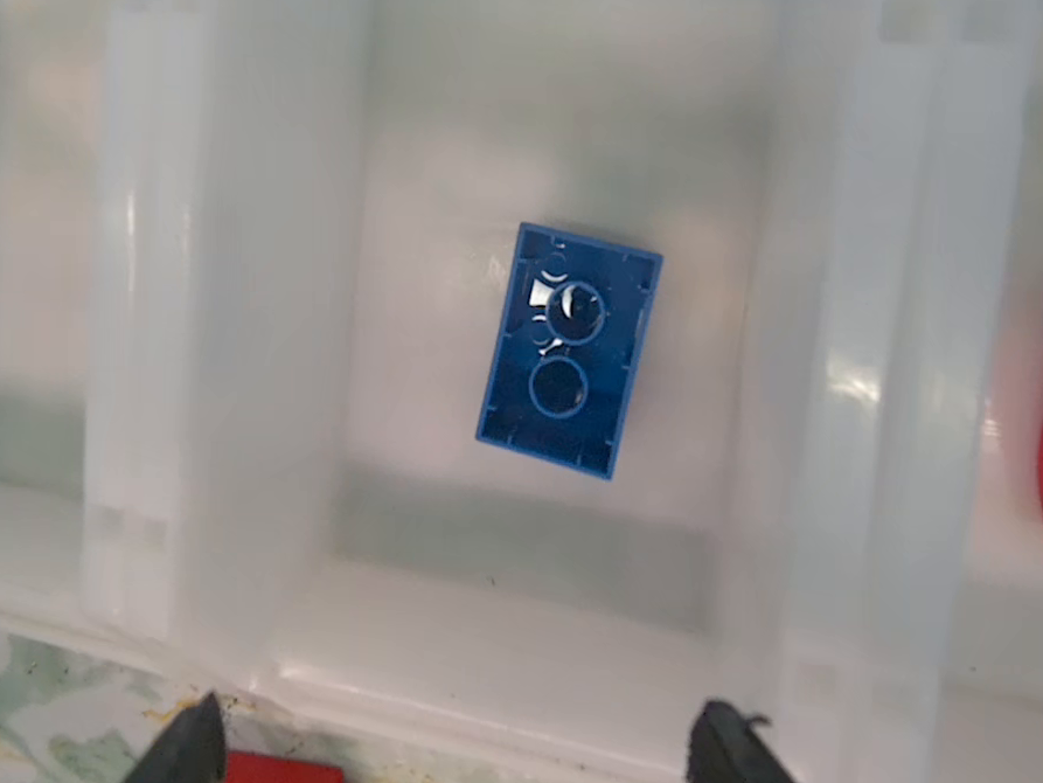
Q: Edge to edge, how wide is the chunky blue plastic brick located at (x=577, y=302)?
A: about 30 mm
